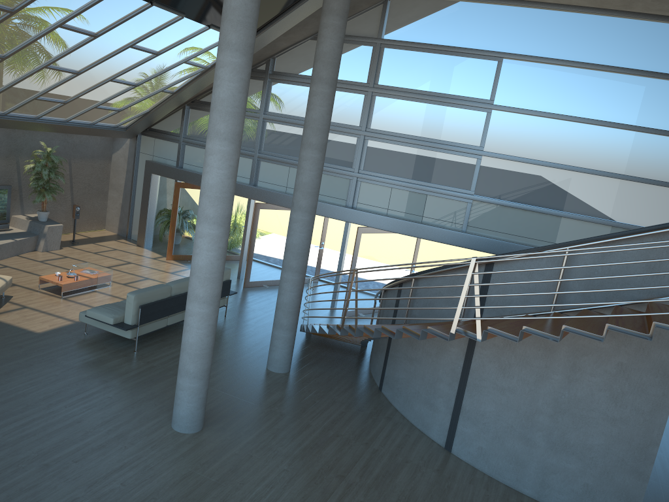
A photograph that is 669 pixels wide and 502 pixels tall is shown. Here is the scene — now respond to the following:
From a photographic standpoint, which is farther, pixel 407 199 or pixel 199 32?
pixel 407 199

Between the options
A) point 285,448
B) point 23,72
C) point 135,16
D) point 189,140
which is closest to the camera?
point 285,448

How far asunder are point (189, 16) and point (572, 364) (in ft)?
26.4

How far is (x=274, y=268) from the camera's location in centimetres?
1373

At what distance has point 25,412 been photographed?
6.75 meters

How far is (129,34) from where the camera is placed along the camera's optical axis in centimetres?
981

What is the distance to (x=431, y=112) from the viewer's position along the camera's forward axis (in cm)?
1161

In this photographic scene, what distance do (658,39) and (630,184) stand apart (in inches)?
102

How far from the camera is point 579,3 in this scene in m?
11.7

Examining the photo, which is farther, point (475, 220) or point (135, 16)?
point (475, 220)

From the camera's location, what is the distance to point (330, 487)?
6309 millimetres

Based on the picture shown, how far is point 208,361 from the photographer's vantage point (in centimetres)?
680

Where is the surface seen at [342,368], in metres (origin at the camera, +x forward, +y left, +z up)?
(9.59, -0.14, -1.95)

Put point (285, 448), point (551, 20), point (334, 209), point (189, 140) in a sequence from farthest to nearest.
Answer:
1. point (189, 140)
2. point (334, 209)
3. point (551, 20)
4. point (285, 448)

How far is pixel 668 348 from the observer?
5.95 m

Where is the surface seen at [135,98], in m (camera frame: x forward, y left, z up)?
(12.88, 4.42, 3.39)

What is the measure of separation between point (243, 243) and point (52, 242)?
174 inches

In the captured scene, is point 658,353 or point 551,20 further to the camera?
point 551,20

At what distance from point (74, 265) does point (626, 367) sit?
9.91 metres

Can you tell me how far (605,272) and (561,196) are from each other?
209 inches

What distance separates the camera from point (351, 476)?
6.60m

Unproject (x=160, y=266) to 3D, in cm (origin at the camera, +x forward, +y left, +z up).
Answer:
(1381, 415, -37)

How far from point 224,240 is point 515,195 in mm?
6847
